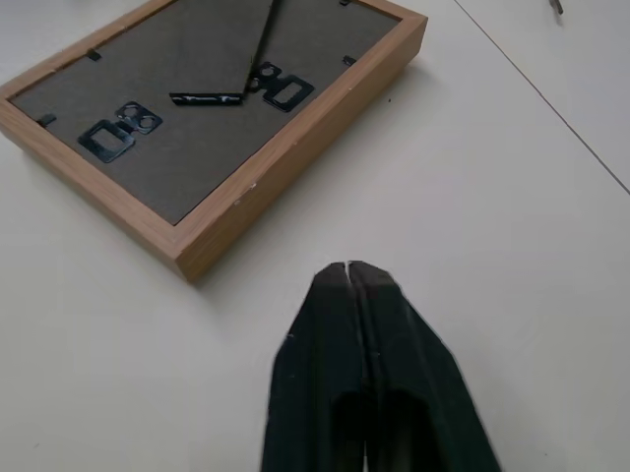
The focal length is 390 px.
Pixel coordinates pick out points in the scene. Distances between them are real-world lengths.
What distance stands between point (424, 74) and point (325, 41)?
5.9cm

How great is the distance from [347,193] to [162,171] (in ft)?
0.240

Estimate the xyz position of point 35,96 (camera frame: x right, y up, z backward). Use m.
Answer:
(-0.113, 0.057, -0.158)

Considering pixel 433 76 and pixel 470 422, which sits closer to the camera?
pixel 470 422

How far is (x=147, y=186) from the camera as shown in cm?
13.6

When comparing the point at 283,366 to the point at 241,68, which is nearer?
the point at 283,366

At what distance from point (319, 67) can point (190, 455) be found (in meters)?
0.155

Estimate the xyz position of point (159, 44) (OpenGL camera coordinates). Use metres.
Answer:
(-0.069, 0.088, -0.177)

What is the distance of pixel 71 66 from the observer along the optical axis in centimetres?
16.8

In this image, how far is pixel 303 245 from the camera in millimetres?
150

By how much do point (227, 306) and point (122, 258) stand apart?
45 mm

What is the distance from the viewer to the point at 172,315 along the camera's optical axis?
134mm

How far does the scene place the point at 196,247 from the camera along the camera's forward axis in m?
0.127

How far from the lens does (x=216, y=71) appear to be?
0.548 ft

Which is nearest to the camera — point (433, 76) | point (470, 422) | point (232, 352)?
point (470, 422)

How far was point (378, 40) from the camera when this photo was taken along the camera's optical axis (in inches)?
7.10

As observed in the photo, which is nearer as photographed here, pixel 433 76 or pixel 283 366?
pixel 283 366

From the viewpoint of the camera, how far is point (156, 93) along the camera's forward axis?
0.160 metres

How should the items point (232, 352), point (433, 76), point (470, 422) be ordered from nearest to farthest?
1. point (470, 422)
2. point (232, 352)
3. point (433, 76)

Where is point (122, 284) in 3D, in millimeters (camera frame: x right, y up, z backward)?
(-68, -18, -140)

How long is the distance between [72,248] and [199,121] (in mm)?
69

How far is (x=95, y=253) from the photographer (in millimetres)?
146

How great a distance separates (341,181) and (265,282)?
56mm
